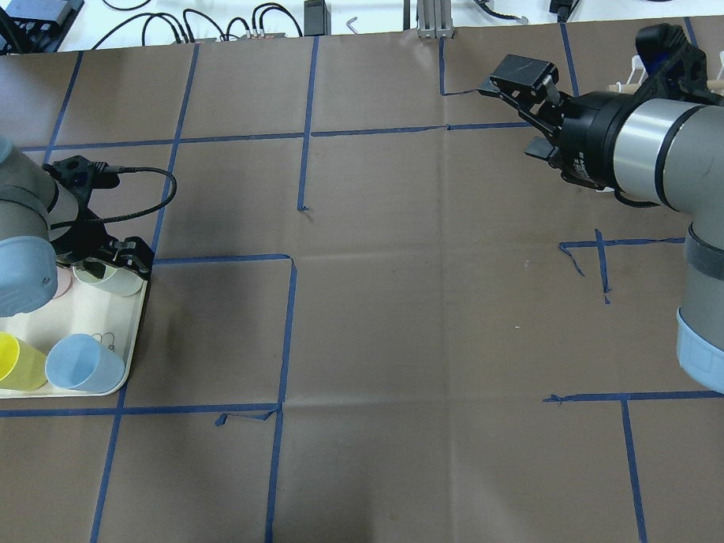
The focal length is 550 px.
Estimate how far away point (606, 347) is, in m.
0.81
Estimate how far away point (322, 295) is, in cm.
86.6
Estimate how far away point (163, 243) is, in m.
0.92
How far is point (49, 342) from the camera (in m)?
0.85
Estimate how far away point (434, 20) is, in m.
1.03
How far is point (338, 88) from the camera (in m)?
1.04
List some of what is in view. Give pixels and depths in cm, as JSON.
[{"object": "black power adapter", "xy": [317, 13], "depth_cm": 121.6}, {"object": "aluminium frame post", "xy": [434, 20], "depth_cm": 102.9}]
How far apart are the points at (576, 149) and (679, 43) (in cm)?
11.1
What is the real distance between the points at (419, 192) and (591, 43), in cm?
45.2
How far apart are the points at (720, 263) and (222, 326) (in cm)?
72.3
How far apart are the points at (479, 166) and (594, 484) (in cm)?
52.4
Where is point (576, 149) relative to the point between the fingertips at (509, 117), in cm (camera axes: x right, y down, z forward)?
3.6, 5.8, -12.6
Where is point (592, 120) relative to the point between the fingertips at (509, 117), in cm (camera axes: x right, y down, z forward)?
4.5, 3.8, -13.8
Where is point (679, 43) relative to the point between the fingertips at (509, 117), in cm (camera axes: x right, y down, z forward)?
11.2, -2.1, -14.1
